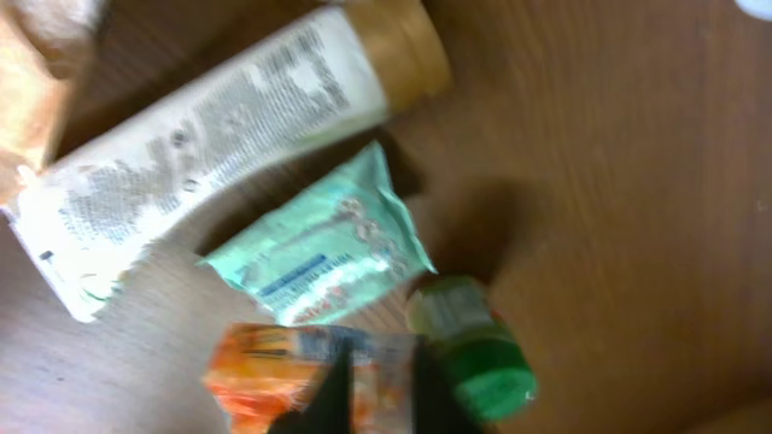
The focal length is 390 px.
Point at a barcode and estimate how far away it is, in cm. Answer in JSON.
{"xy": [304, 46], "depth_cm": 14.4}
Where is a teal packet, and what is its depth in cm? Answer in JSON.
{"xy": [328, 252], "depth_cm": 20.8}
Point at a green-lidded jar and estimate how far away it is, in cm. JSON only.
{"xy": [451, 315], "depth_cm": 26.1}
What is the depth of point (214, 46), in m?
0.172
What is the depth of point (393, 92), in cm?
15.2
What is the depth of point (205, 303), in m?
0.259
